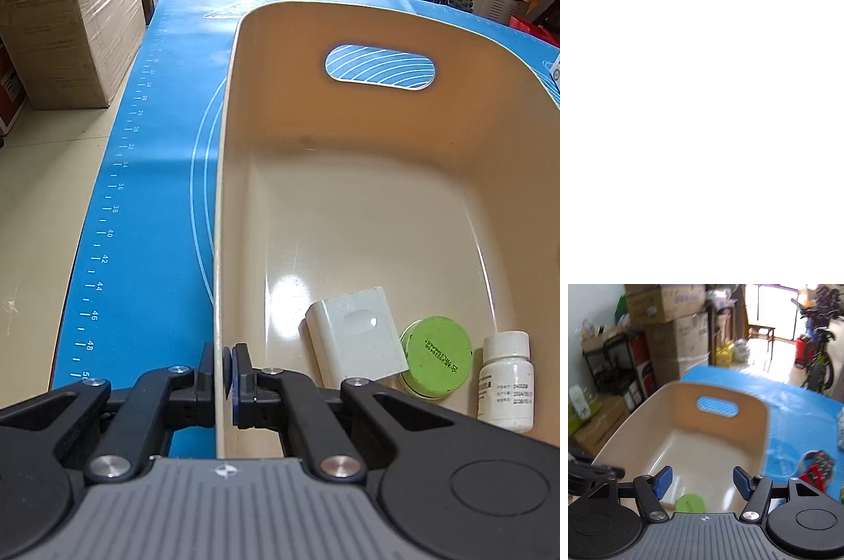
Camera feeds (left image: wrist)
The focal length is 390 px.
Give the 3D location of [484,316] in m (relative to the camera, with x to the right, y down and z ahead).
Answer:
(0.139, 0.026, 0.241)

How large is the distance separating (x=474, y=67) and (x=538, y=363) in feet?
0.650

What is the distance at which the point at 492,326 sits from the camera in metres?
0.238

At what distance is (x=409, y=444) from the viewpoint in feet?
0.218

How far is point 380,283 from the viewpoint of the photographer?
9.67 inches

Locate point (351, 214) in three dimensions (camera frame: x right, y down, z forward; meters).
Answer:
(0.050, -0.044, 0.264)

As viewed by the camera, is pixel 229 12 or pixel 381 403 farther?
pixel 229 12

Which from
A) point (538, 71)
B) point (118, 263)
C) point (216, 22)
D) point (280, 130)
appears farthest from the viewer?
point (538, 71)

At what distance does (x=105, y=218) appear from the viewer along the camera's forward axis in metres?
0.247

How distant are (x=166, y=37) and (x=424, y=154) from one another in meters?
0.278

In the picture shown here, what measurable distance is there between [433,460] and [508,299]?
21.9cm

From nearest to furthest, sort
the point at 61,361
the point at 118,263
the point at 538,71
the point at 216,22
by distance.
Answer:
the point at 61,361, the point at 118,263, the point at 216,22, the point at 538,71

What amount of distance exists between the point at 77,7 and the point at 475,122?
78.5 centimetres

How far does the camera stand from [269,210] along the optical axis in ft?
0.842

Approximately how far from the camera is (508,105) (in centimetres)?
21.8

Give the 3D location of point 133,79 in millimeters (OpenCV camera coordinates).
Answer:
(-130, -183, 306)

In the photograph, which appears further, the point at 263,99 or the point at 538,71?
the point at 538,71

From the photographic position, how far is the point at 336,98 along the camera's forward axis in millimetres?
250

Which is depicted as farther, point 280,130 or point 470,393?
point 280,130

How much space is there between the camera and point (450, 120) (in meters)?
0.260

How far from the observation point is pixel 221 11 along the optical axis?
364 millimetres

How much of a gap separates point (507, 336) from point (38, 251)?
800 millimetres

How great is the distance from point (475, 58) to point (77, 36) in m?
0.822
